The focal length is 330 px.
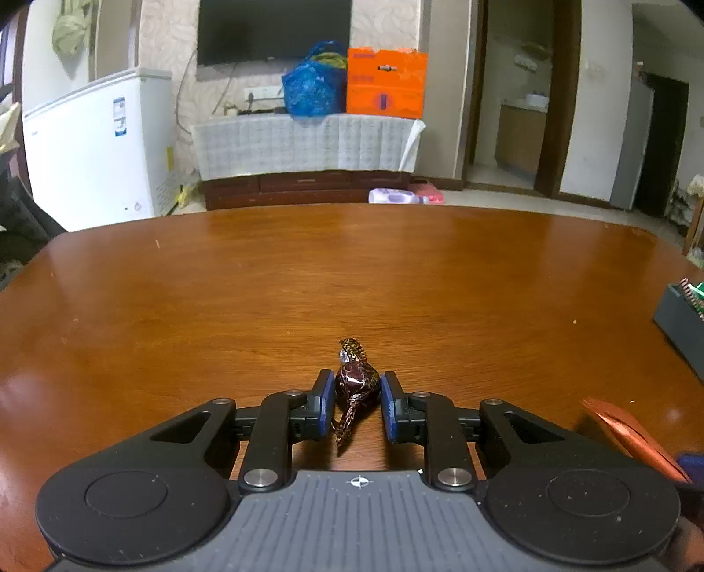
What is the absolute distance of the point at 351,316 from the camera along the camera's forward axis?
0.765 feet

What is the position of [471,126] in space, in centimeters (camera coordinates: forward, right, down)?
(201.3, 78.9, -124.5)

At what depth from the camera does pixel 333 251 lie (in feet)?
1.034

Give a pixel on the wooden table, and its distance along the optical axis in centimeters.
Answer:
(308, 273), 27.9 centimeters

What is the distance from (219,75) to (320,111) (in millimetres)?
822

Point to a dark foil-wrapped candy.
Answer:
(352, 352)

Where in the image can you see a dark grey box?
(680, 321)

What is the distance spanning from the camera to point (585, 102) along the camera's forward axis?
1.939 m

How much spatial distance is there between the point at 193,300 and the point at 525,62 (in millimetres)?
4215

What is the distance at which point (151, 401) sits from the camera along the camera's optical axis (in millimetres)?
157

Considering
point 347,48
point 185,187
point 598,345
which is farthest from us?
point 185,187

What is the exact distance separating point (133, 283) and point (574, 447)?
334 millimetres

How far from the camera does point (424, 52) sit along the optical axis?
165.5 cm

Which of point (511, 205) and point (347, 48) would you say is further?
point (511, 205)

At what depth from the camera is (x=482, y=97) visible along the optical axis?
296.1cm

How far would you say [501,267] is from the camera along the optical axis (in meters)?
0.304

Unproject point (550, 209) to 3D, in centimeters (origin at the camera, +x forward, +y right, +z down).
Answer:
(216.0, 146.1, -70.6)

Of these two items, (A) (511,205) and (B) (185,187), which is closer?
(B) (185,187)

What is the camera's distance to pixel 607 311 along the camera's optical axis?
0.821 feet

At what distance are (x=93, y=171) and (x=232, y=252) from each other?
1.652 meters
